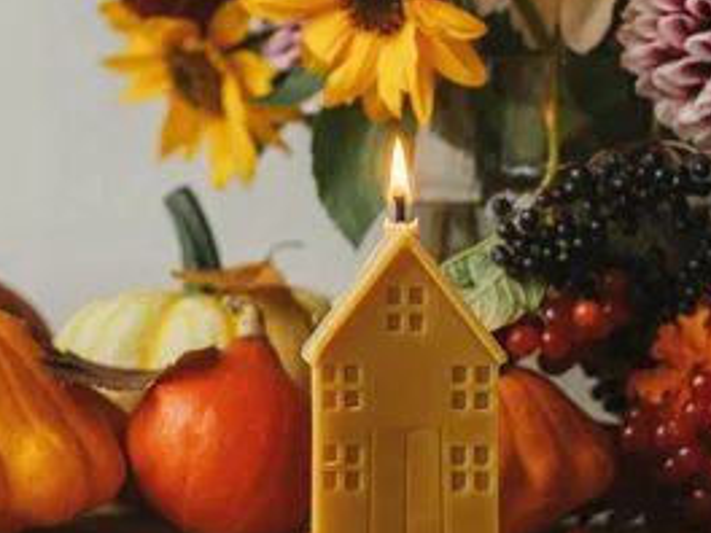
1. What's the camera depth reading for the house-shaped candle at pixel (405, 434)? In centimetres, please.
83.8 centimetres
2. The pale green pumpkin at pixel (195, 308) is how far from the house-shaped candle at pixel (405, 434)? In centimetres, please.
19.9 centimetres
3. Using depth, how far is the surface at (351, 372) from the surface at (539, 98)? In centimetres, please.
19.5 centimetres
